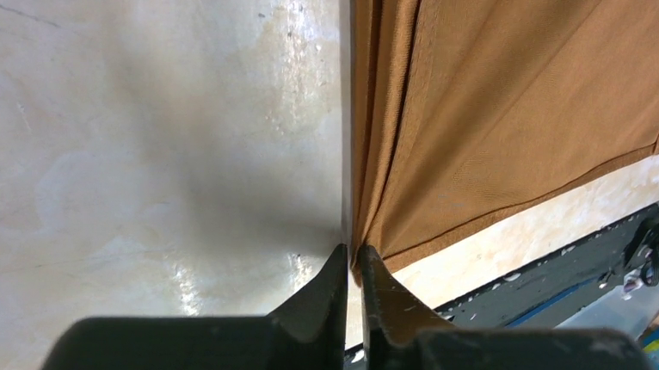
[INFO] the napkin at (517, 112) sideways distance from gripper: Right 70mm
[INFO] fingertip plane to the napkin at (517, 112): 52mm
